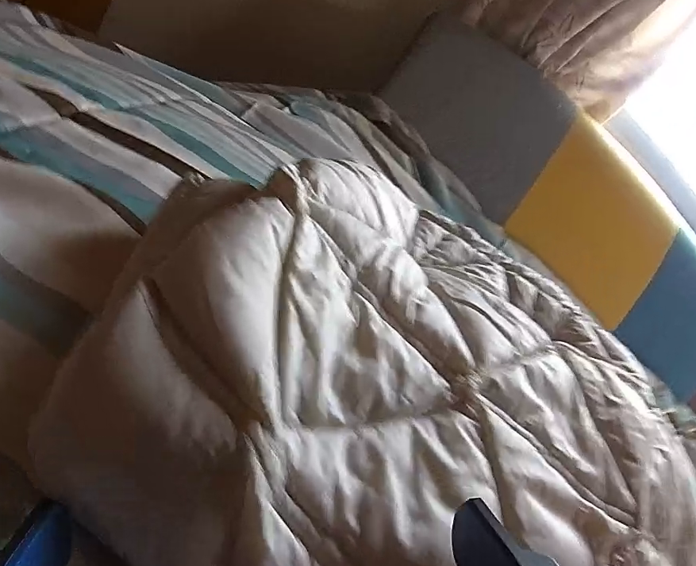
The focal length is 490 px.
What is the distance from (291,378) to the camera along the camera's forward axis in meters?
0.117

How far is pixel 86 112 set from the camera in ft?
0.956

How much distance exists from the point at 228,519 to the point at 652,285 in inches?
46.43

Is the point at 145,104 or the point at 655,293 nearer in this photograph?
the point at 145,104

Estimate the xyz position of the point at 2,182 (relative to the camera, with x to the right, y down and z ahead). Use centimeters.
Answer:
(-16.0, -5.6, 19.1)

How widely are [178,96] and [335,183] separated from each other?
0.905 ft

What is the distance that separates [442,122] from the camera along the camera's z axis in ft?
3.131

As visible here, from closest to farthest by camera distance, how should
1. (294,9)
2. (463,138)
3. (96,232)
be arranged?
1. (96,232)
2. (463,138)
3. (294,9)

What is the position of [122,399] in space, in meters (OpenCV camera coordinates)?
(-0.051, 0.026, 0.102)

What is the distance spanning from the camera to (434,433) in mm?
131

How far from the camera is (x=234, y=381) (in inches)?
4.22

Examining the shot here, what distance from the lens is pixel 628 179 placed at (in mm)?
965

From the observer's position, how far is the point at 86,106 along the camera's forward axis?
0.980ft

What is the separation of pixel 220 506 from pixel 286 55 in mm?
1344

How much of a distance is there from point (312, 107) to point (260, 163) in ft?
1.197

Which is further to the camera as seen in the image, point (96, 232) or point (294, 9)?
point (294, 9)

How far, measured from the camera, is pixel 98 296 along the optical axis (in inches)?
6.89

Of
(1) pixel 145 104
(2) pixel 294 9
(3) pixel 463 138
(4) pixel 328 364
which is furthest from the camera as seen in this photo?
(2) pixel 294 9

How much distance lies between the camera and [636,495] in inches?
6.09

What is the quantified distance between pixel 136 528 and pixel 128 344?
0.044 meters

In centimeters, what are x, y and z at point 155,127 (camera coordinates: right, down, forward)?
(-13.3, -11.7, 32.6)

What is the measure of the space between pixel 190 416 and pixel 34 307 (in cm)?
9.4

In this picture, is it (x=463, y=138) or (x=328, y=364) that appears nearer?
(x=328, y=364)
